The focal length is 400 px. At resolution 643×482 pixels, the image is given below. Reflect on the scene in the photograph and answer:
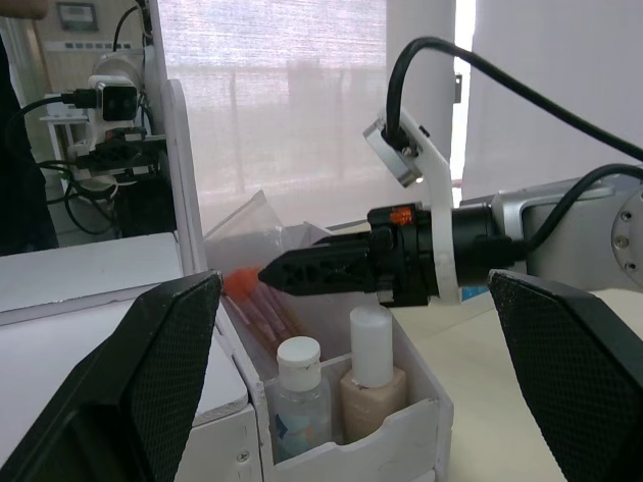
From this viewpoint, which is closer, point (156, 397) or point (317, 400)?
point (156, 397)

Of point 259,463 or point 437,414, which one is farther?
point 437,414

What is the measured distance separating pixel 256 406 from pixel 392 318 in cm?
9.8

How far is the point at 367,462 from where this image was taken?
0.219 meters

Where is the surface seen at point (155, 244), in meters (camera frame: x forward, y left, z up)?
(0.258, 0.108, -0.002)

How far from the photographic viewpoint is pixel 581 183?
0.634 ft

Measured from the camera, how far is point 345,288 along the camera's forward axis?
235 millimetres

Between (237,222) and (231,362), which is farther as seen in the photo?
(237,222)

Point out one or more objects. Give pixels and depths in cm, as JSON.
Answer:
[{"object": "bottles", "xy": [301, 407], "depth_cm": 21.2}]

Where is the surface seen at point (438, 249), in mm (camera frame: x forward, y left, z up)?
(208, -60, -4)

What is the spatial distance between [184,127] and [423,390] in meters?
0.212

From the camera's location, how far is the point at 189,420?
0.078 m

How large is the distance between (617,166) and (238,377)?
20.8 cm

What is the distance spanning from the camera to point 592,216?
191mm

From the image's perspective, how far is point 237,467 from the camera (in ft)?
0.565

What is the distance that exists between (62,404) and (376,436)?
0.195 meters

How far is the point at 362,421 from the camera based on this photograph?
0.784ft

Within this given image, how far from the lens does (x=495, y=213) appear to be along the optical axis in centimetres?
21.5
